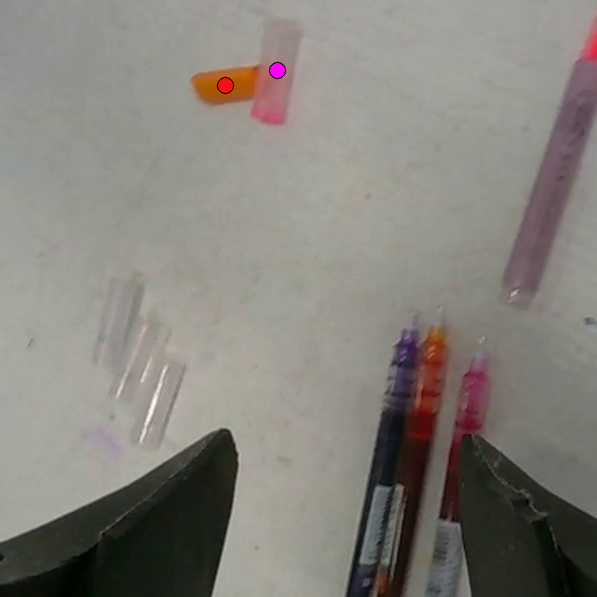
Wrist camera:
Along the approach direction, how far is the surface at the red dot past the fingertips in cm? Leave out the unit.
18.0

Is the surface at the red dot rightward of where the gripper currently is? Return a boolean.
false

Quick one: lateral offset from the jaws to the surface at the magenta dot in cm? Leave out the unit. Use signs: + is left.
3.3

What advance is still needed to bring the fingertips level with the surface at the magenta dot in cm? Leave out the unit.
17.6

